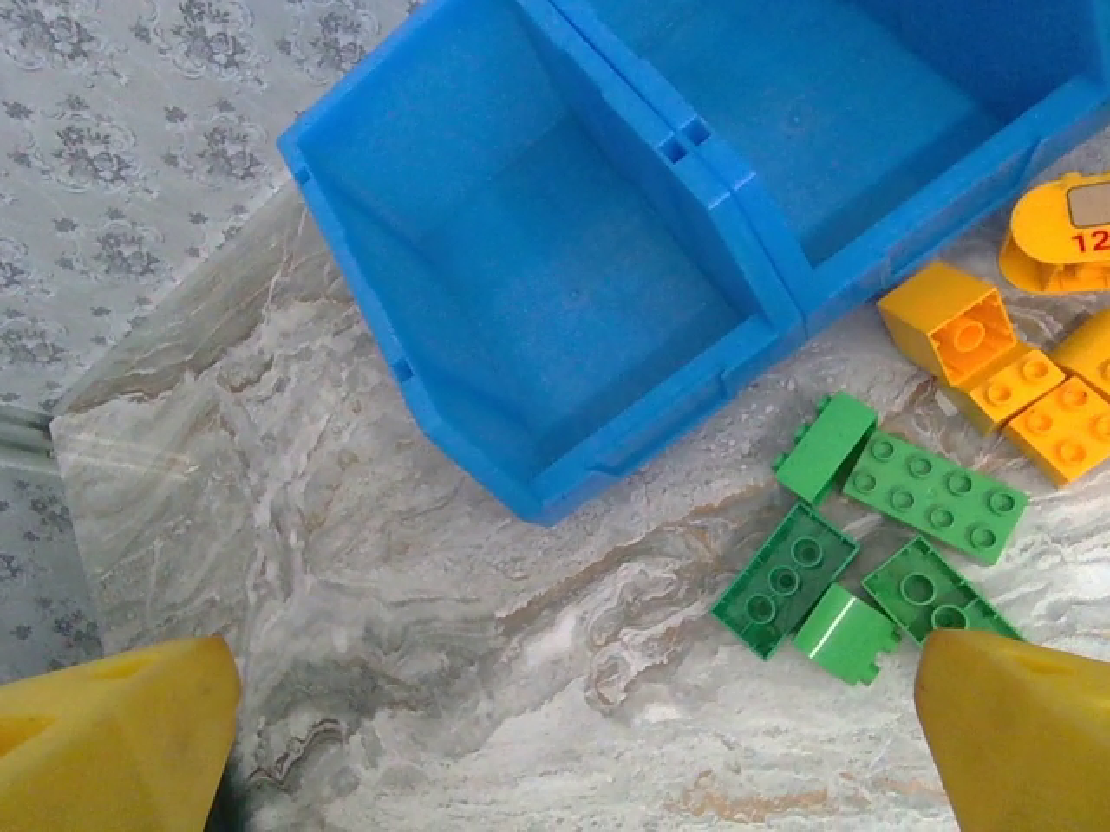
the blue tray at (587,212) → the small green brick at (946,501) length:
10 inches
